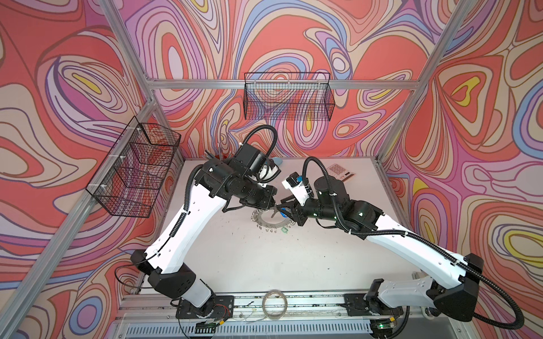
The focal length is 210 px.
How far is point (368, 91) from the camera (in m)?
0.992
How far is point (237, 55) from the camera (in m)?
0.866
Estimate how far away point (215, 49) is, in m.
0.842
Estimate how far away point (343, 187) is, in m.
0.504
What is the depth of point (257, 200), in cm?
55.5
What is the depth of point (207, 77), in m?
0.928
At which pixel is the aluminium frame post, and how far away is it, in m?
(165, 123), 1.058 m
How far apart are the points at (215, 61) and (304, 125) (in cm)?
52.5
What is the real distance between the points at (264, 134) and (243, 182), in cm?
75.4
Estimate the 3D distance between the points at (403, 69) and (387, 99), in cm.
13.5
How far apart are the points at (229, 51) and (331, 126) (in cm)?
62.4
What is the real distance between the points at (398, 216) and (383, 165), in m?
0.377
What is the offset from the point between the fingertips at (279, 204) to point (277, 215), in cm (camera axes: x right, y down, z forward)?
-0.7, 3.6, 0.4
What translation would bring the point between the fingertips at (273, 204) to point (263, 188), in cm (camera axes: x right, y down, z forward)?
-2.8, -5.5, -8.2
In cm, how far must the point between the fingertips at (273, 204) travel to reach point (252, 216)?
10.4
